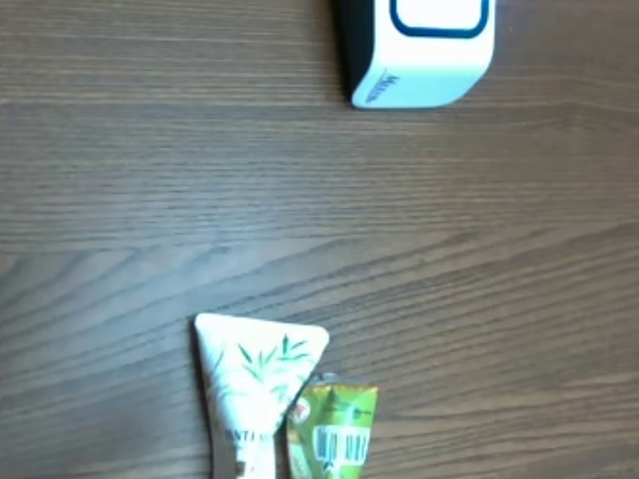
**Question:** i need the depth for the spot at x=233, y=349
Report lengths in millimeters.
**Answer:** 356 millimeters

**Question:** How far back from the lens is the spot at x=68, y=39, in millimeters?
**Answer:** 378 millimeters

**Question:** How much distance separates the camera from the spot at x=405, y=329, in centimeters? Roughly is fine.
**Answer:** 42 centimeters

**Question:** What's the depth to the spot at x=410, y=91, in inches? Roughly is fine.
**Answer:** 17 inches

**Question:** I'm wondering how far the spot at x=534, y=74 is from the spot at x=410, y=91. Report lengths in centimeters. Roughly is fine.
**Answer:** 14 centimeters

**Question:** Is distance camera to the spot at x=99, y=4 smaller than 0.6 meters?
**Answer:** Yes

